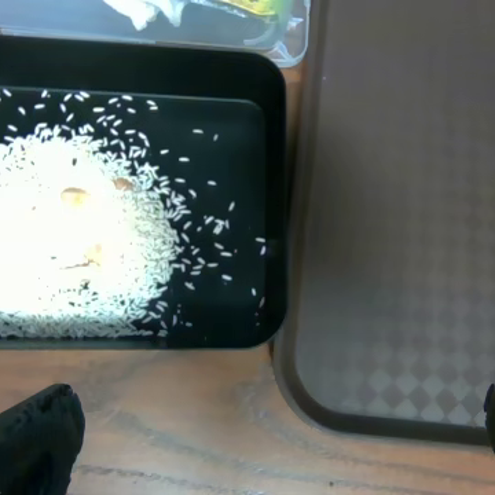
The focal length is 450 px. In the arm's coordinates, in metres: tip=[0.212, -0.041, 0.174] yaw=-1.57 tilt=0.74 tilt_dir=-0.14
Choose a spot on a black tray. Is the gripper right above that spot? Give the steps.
Black tray: at (215, 90)
Spot straight below the gripper: (238, 386)
Error right in the picture: about -0.025 m
Error up in the picture: about 0.200 m
Picture right, in the arm's axes = (cos(yaw), sin(yaw)) = (cos(-1.57), sin(-1.57)) = (0.001, -1.000)
Picture up, in the arm's axes = (-sin(yaw), cos(yaw)) = (1.000, 0.001)
Move = error right * picture right + error up * picture up = -0.025 * (0.001, -1.000) + 0.200 * (1.000, 0.001) = (0.200, 0.025) m
Goal = tip + move = (0.212, -0.041) + (0.200, 0.025) = (0.412, -0.016) m
Distance to move = sqrt(0.200^2 + 0.025^2) = 0.202 m
Lined up (within 0.02 m)? 0.202 >= 0.02, so no
